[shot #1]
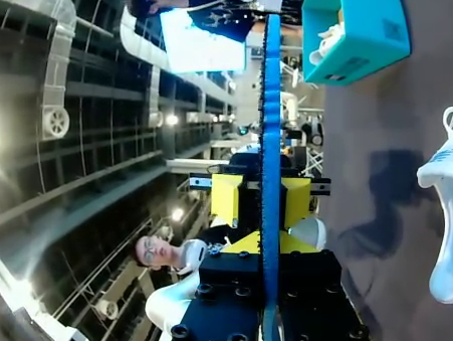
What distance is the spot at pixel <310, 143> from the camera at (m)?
About 3.36 m
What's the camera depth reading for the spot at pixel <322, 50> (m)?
About 0.44 m
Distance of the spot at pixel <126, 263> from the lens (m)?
About 4.86 m
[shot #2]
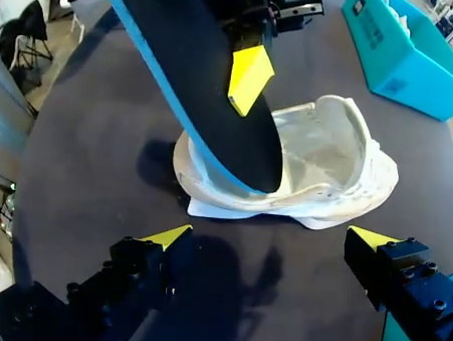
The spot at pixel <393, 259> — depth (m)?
About 0.05 m
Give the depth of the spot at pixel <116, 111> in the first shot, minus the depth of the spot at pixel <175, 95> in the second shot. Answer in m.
4.67 m
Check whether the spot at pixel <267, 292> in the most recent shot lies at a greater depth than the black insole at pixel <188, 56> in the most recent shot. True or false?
True
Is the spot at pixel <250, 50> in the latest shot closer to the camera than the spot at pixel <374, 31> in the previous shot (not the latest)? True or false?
True
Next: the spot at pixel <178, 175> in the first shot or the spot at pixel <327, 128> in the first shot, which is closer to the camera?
The spot at pixel <327, 128> in the first shot
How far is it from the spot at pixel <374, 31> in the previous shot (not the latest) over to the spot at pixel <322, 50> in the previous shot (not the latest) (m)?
About 0.23 m
